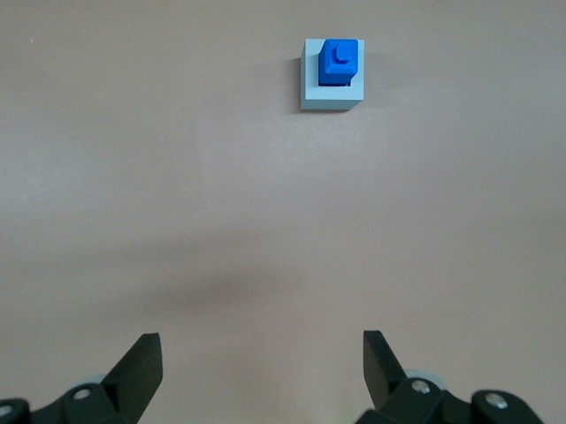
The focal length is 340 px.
Can you see if the blue block at [339, 53] is left of the fingertips? Answer yes or no. -> no
Distance from the jaw tips to the blue block at [339, 53] along the approach axis? -> Still 13.5 in.
